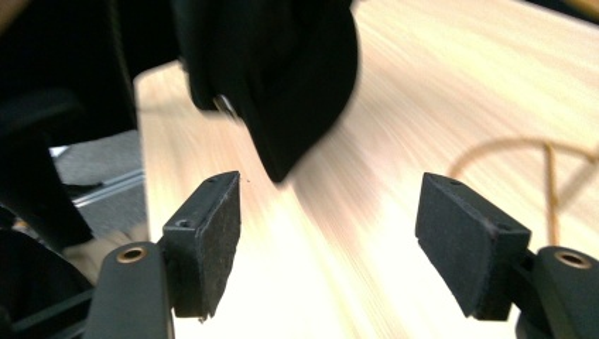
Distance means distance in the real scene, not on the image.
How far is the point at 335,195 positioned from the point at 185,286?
230 mm

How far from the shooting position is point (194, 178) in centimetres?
33.3

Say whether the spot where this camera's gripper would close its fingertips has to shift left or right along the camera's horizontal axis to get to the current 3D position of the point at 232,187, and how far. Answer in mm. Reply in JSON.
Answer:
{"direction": "left", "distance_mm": 28}

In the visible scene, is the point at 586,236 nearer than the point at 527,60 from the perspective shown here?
Yes

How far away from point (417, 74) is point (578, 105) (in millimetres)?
167

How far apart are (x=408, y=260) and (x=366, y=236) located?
1.49 inches

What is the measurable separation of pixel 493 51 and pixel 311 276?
376 millimetres

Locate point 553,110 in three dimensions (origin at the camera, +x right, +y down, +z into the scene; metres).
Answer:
(0.264, -0.061, 0.317)

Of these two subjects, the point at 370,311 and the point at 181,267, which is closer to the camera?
the point at 181,267

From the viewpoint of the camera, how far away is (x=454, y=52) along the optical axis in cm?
40.9

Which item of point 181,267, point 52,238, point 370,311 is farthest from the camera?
point 52,238

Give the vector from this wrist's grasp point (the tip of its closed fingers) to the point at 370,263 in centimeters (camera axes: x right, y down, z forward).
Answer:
(4.8, 6.8, 13.1)

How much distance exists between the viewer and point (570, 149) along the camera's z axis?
0.283m

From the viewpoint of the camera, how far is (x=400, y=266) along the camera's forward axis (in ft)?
0.782

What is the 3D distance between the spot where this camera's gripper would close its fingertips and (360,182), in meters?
0.191

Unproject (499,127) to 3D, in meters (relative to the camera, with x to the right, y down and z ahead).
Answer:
(0.206, -0.043, 0.313)

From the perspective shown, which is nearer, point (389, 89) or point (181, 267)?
point (181, 267)

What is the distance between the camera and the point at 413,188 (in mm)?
282

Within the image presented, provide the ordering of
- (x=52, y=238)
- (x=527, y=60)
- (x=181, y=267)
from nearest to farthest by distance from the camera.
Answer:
(x=181, y=267), (x=527, y=60), (x=52, y=238)

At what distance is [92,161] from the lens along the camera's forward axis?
1.348m

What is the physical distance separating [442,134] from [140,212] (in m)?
1.127

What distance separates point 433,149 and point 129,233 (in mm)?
395

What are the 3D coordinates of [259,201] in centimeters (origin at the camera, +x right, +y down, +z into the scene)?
(-3.9, 3.1, 30.1)

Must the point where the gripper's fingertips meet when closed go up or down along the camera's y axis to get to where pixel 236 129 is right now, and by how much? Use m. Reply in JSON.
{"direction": "up", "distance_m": 0.056}

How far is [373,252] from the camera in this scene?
9.80 inches

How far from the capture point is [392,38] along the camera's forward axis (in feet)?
1.502

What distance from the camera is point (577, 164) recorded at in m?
0.273
